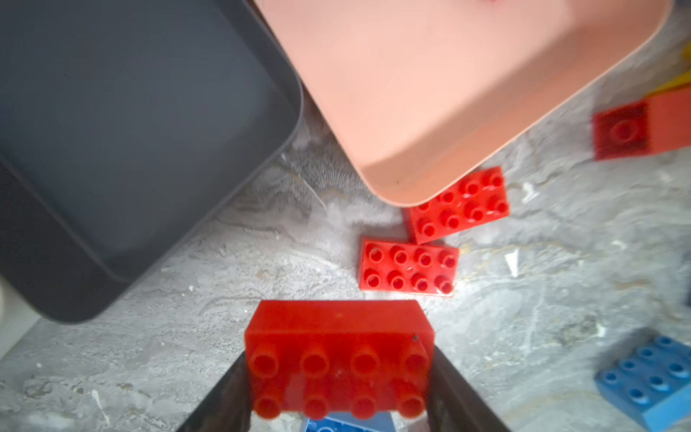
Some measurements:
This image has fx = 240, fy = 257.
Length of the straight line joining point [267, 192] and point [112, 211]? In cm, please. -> 10.6
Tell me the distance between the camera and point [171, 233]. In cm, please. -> 16.8
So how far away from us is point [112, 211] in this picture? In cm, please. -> 16.5
